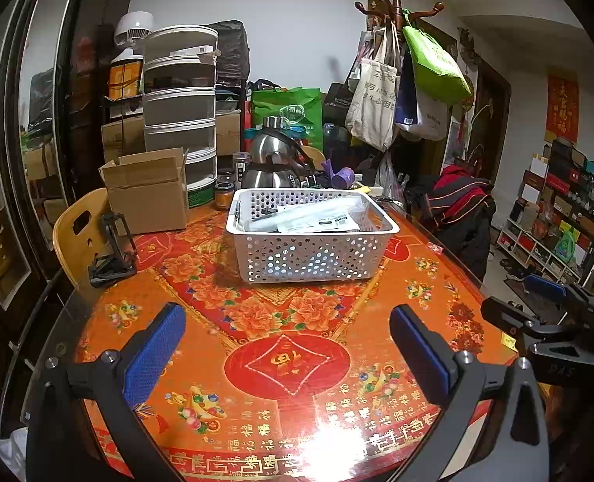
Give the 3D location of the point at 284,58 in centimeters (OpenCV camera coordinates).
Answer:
(-6.6, -115.1, 120.8)

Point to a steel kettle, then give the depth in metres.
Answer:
[274, 163], 0.591 metres

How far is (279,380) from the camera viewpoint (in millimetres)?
287

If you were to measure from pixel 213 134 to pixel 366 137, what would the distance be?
644 mm

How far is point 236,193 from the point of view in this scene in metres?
0.509

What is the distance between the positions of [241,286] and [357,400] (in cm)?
28.6

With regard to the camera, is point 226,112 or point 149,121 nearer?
point 149,121

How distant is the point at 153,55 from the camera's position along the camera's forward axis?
0.437 metres

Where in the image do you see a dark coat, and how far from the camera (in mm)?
[459,218], 794 mm

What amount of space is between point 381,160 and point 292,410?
1079 millimetres

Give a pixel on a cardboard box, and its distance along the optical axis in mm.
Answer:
(149, 198), 511 mm

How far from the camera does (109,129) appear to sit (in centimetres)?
79.9

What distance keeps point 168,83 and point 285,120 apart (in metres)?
0.699

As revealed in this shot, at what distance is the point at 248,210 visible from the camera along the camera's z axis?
548 mm

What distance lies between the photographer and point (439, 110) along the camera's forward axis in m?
0.821

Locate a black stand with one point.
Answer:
(116, 248)

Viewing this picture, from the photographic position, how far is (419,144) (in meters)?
1.074

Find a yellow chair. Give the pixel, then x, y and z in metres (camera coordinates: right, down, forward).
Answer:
(82, 237), at (-0.610, -0.004, 0.486)

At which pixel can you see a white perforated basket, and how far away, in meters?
(310, 257), 0.406 meters

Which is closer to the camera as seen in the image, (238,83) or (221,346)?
(221,346)

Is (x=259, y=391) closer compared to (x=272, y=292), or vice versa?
(x=259, y=391)

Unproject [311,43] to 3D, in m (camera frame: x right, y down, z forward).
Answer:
(0.113, -1.298, 1.190)

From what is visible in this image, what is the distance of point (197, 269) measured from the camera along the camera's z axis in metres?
0.467
